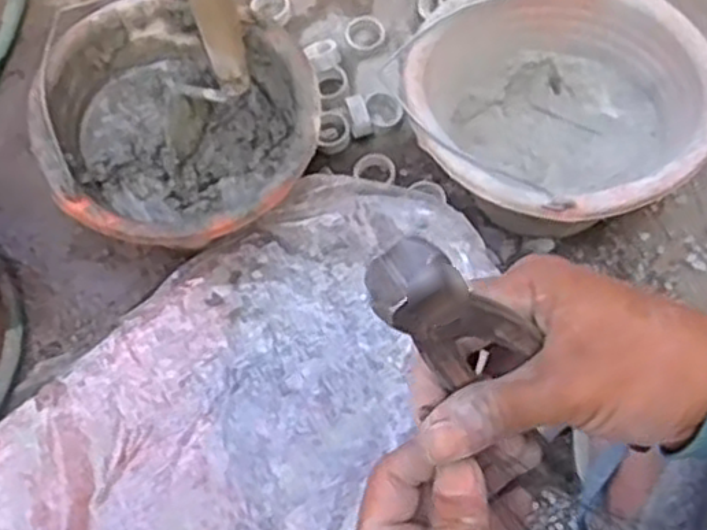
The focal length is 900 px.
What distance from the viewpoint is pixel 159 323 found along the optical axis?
0.815 metres

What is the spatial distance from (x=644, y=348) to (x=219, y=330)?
0.538 metres

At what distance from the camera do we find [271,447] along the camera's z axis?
0.766 metres

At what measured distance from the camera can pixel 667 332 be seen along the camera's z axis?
0.320 m

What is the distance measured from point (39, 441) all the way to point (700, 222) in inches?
25.83

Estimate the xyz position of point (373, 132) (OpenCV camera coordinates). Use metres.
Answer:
(0.021, -0.137, 0.937)

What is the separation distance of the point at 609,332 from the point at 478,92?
0.591 meters

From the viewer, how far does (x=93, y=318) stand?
90.4cm

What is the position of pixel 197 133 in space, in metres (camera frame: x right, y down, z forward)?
(-0.145, -0.123, 0.847)

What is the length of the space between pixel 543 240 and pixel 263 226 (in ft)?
0.882

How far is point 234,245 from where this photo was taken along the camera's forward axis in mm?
834

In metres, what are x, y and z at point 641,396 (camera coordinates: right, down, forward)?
(0.103, 0.047, 0.318)

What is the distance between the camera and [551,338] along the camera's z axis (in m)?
0.329

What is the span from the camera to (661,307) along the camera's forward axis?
32.8 centimetres

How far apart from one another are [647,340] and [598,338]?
0.056 feet

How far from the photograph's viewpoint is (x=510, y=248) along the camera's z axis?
887mm

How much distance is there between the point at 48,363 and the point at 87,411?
0.123m

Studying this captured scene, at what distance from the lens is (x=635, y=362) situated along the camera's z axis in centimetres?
31.9
